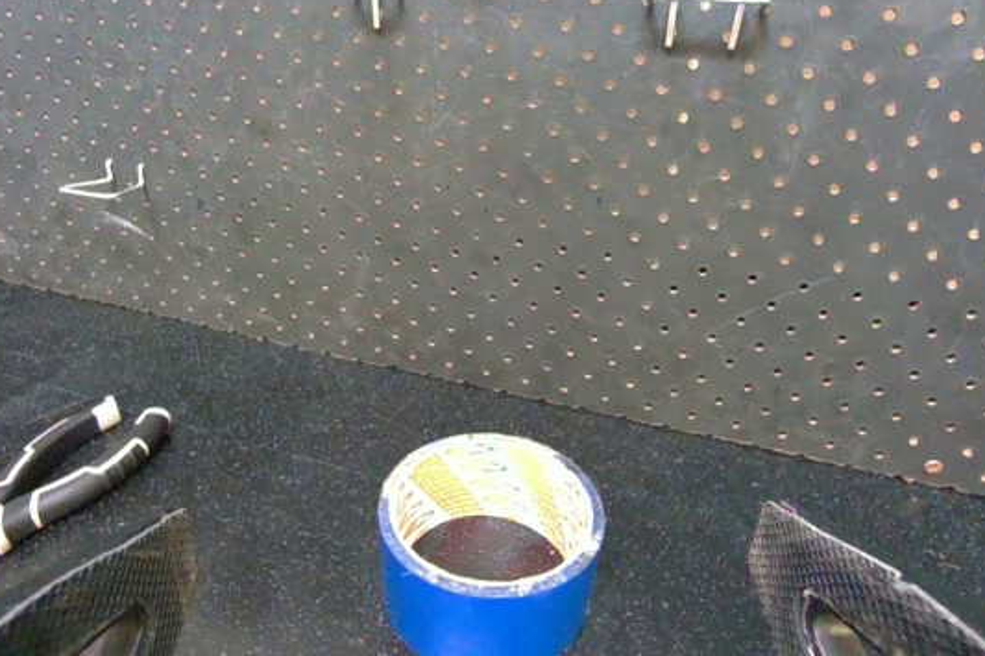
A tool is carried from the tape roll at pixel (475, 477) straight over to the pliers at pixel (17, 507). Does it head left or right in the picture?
left

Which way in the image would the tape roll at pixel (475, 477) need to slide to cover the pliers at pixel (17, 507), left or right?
left

